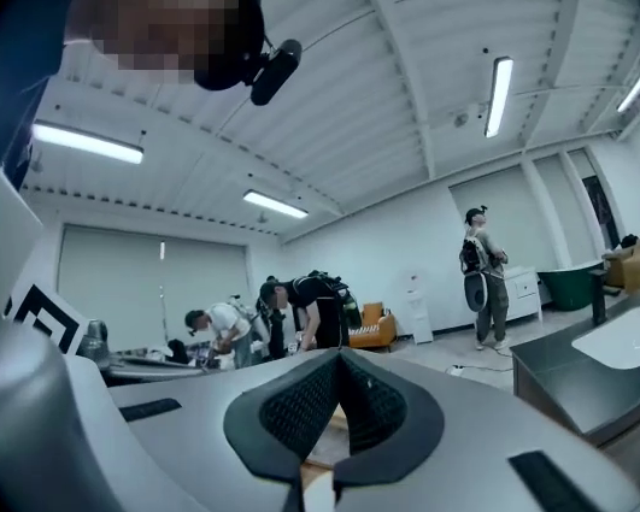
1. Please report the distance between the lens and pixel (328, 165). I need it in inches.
96.2
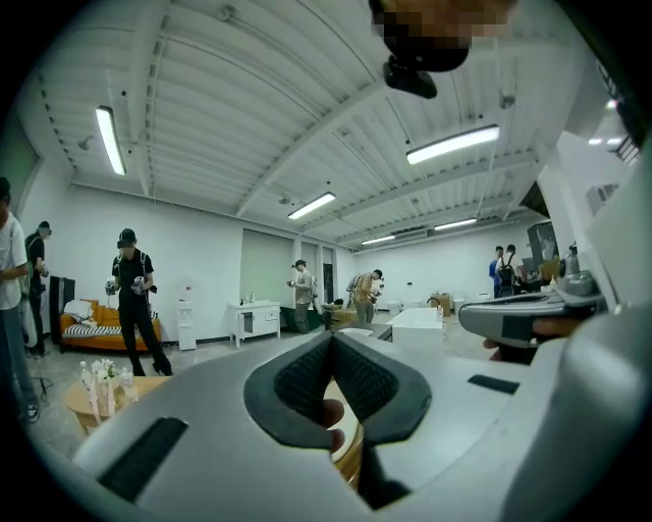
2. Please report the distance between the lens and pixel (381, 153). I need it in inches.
71.4
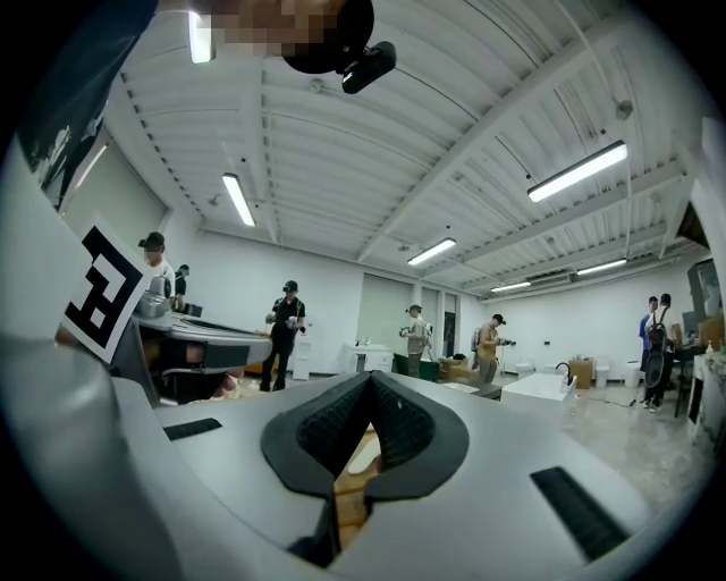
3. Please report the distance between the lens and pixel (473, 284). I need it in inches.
180.2
